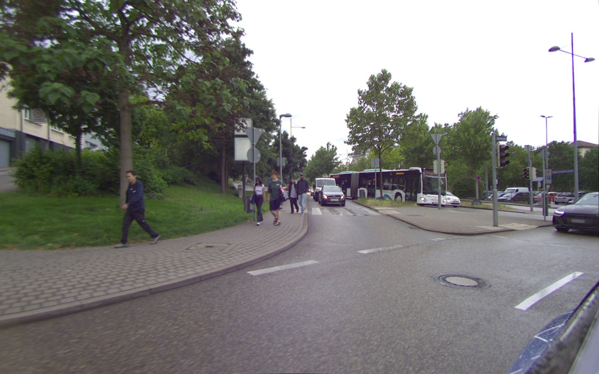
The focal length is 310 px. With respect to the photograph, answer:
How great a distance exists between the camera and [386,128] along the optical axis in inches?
911

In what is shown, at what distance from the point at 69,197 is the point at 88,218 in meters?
4.02

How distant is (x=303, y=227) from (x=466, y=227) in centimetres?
581

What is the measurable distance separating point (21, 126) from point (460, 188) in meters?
47.3

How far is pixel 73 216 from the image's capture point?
8338mm

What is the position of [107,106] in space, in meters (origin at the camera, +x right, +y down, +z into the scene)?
(-7.61, -3.01, 12.52)

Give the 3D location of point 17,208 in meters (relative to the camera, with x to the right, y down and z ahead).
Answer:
(-7.65, 0.66, 8.52)

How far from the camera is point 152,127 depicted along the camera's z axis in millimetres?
20586

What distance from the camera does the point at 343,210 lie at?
17520 millimetres

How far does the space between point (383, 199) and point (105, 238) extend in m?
19.2

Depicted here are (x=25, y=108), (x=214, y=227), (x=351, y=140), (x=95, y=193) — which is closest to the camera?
(x=214, y=227)

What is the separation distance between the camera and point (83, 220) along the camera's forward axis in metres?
8.13

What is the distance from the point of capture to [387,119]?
2170cm

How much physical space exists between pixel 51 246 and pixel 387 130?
22226 mm

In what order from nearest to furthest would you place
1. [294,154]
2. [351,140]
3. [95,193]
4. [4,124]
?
[95,193]
[351,140]
[4,124]
[294,154]

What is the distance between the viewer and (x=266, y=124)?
2266 centimetres

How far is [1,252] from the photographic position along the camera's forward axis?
568 cm

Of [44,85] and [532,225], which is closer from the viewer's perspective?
[44,85]

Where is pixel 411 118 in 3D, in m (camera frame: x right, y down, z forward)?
(8.19, -4.45, 21.92)

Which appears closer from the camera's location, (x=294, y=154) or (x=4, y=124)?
(x=4, y=124)

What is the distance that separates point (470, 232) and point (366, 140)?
14.0m

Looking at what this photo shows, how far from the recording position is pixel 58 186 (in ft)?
38.9
